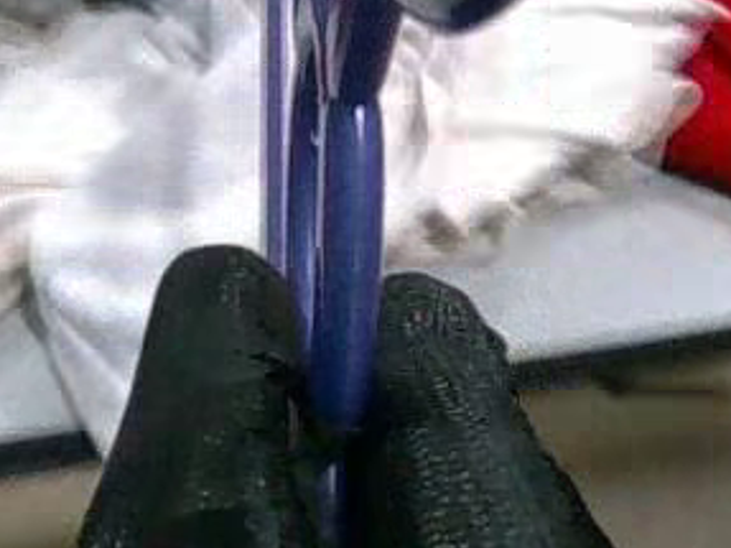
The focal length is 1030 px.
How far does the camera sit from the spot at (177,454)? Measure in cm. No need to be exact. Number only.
6
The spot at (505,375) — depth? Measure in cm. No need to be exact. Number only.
8
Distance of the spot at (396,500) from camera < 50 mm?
no
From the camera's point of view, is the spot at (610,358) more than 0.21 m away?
yes
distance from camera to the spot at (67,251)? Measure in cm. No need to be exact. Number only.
27
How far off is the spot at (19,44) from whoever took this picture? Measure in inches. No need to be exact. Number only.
15
